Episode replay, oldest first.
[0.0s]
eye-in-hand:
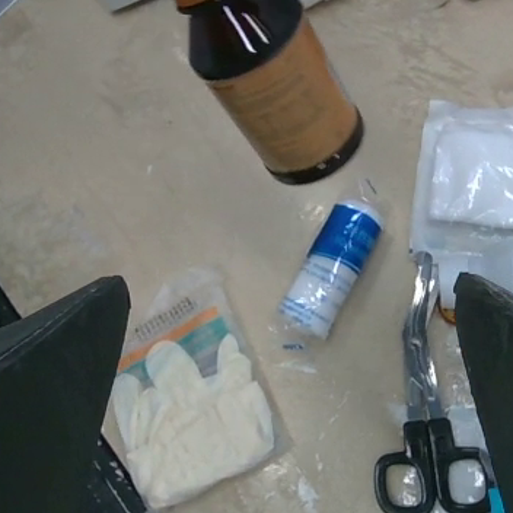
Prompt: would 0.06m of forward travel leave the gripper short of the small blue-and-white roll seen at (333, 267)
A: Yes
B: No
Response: A

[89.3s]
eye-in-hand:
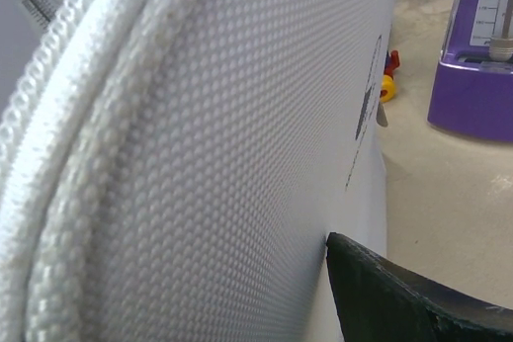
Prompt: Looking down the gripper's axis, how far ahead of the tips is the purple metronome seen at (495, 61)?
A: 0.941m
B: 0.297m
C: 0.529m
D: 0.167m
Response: D

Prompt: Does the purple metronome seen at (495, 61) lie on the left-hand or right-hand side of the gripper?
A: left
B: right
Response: B

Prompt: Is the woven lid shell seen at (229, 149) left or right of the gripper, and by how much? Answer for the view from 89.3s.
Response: Right: 0.002m

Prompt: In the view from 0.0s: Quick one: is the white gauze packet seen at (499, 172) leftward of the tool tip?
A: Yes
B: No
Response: B

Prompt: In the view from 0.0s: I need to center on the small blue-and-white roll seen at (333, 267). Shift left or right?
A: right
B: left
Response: A

